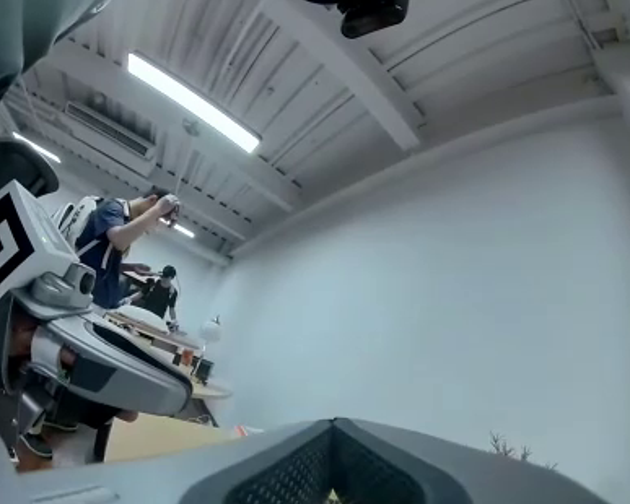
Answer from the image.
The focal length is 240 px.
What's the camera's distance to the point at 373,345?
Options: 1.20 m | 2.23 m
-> 1.20 m
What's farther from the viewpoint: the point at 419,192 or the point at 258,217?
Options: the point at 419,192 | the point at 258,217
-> the point at 258,217
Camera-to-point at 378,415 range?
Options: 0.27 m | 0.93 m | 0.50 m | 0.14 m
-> 0.93 m
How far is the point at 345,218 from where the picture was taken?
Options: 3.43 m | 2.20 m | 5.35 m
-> 2.20 m
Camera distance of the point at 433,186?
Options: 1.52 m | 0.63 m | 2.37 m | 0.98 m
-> 1.52 m
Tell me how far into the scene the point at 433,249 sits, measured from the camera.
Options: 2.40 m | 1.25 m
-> 1.25 m
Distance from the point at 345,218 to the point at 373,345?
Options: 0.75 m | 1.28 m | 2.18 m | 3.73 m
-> 1.28 m
